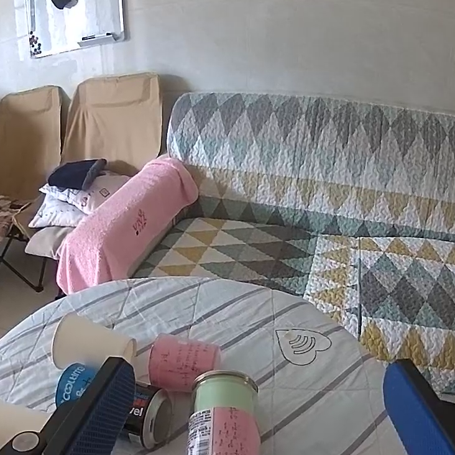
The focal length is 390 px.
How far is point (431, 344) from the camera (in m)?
0.903
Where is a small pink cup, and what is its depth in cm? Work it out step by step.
Location: (179, 361)
Opposite edges: (177, 391), (188, 339)
Size in pixels = √((188 - 177)² + (391 - 339)²) = 53 px
Physical size ≈ 5.6 cm
Depth = focal length × physical size / size in pixels = 390 × 5.6 / 53 = 41.2 cm
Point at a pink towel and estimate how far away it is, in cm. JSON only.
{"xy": [114, 238], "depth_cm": 101.3}
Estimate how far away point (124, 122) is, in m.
1.503
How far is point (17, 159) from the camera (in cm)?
168.4
